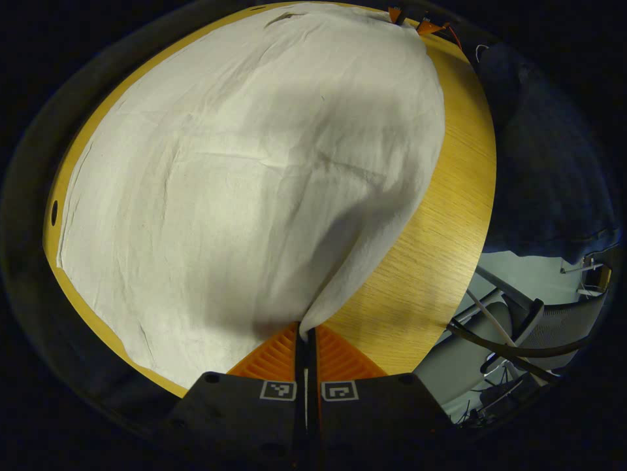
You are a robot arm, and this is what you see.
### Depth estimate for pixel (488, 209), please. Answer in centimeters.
About 11.2 cm

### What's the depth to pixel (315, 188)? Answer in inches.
About 4.6 in

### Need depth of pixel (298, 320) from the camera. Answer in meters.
About 0.126 m

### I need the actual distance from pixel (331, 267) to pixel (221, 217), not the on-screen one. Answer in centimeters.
About 7.5 cm

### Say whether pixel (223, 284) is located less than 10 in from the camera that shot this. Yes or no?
Yes

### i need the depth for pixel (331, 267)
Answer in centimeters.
About 12.2 cm

